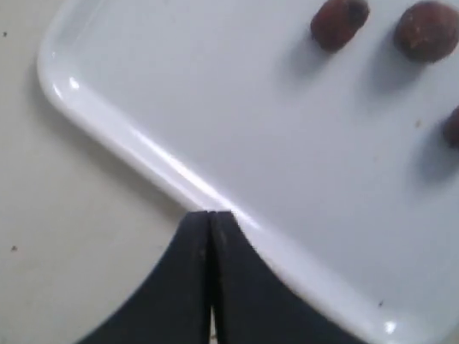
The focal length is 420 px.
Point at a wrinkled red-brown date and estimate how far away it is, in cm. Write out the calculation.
Position in the image: (343, 14)
Opposite edges: (322, 5), (354, 33)
Span in the image = sqrt((354 - 322)**2 + (33 - 5)**2) = 43 px
Real span ~ 2.1 cm
Depth = focal length * real span / span in the image = 420 * 2.1 / 43 = 20.5 cm
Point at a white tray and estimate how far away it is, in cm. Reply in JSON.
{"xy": [180, 56], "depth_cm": 22.7}
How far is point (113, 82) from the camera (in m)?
0.23
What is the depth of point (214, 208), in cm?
23.1
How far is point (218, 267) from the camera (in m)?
0.09
